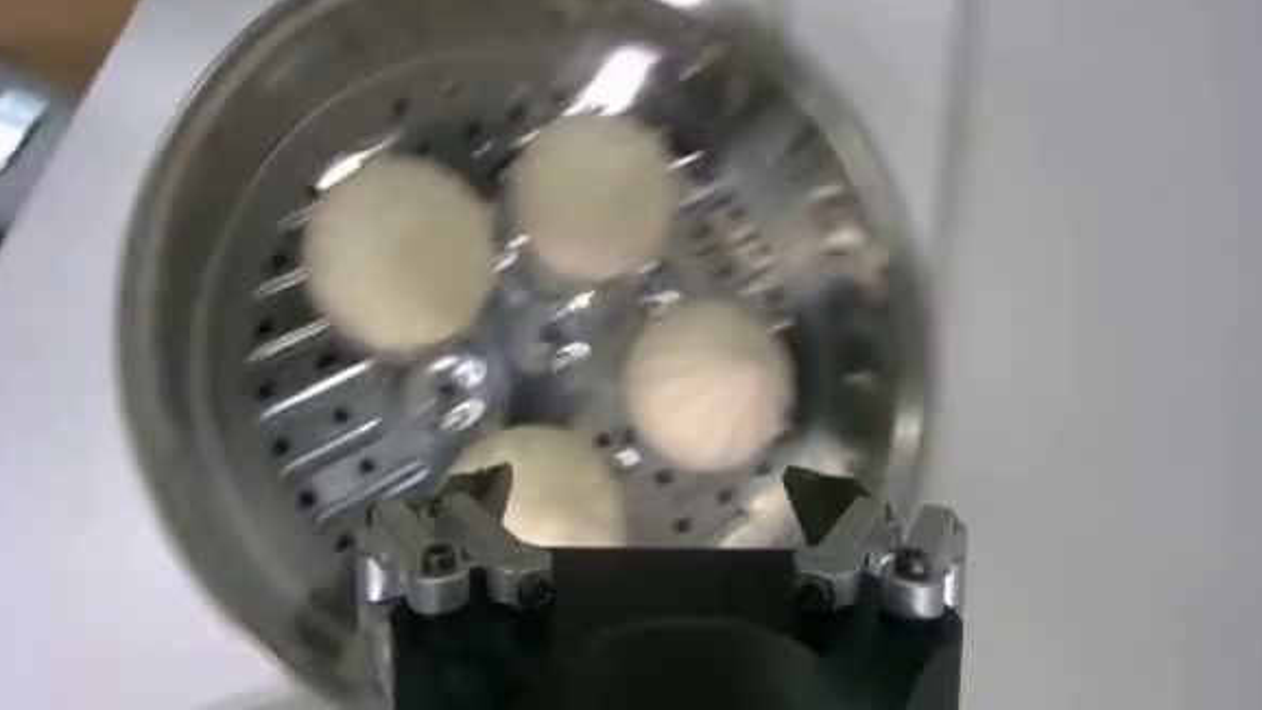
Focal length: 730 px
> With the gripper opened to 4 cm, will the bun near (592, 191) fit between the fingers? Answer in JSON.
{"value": false}
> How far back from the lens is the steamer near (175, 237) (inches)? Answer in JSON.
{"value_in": 9}
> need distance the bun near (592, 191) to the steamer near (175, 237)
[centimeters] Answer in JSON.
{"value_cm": 15}
